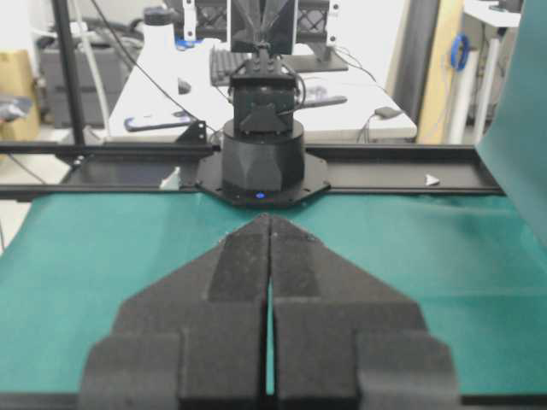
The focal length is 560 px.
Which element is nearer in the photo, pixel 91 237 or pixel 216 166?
pixel 91 237

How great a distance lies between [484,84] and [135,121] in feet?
5.768

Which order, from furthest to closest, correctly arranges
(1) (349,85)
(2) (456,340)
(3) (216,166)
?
(1) (349,85), (3) (216,166), (2) (456,340)

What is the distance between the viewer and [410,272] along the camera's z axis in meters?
0.654

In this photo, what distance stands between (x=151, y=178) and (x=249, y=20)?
11.25 inches

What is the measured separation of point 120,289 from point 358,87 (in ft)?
2.829

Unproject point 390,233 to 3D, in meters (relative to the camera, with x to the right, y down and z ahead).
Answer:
(0.158, 0.027, 0.730)

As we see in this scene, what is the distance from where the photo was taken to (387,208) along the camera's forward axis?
2.584 feet

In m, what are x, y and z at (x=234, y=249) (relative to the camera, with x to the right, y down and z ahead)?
(-0.008, 0.008, 0.122)

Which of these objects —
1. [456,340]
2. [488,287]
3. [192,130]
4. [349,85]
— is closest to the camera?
[456,340]

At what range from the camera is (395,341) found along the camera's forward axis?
82 millimetres

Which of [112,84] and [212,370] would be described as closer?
[212,370]

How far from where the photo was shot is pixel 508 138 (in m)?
0.773

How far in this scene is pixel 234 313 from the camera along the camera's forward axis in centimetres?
9.3

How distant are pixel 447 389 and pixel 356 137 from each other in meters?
1.018

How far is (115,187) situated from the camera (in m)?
0.813

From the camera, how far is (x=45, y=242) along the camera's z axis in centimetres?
68.7

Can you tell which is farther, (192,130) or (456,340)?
(192,130)

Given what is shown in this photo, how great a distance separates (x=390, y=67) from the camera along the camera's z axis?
93.77 inches

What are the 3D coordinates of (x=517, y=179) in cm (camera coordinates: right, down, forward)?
(33.1, -4.5, 74.3)

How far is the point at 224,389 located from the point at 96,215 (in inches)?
27.74

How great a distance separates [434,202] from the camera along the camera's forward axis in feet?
2.646

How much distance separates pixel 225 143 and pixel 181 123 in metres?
0.283
